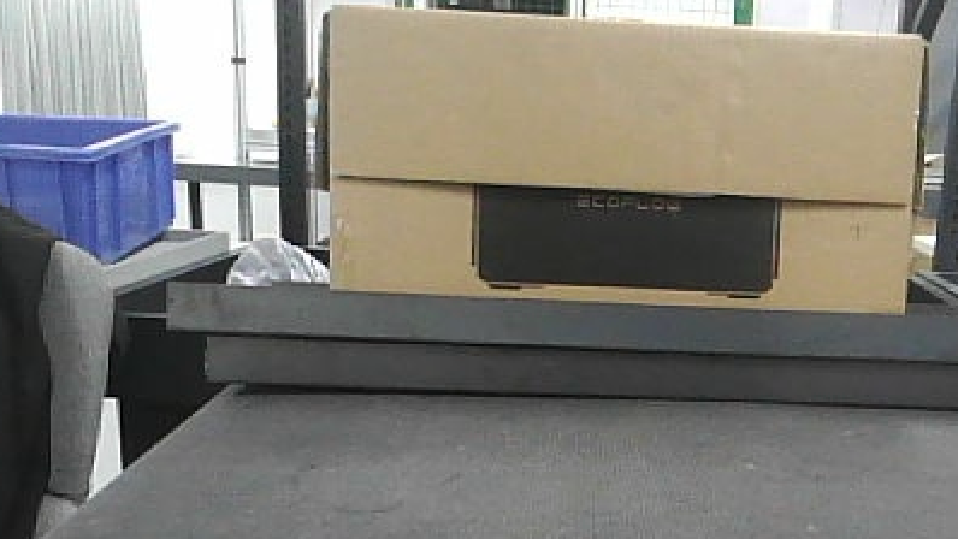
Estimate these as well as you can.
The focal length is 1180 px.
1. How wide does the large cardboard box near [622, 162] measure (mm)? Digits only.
216
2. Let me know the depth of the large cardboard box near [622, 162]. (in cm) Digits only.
93.5
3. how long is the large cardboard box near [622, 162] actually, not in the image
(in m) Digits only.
0.471
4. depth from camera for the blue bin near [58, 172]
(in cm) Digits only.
147.6
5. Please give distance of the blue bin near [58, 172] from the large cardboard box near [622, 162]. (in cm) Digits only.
88.9
